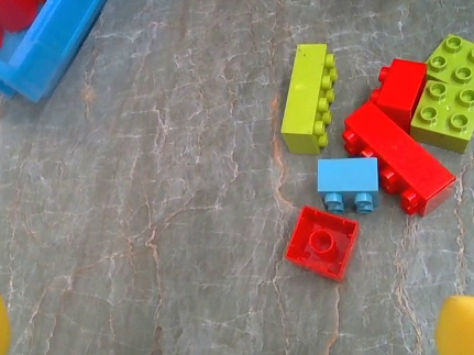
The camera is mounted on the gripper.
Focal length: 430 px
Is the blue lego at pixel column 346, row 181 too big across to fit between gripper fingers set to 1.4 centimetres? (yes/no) yes
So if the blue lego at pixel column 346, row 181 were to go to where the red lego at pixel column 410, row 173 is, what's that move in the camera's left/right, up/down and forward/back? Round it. right 3 centimetres, up 1 centimetre and back 1 centimetre
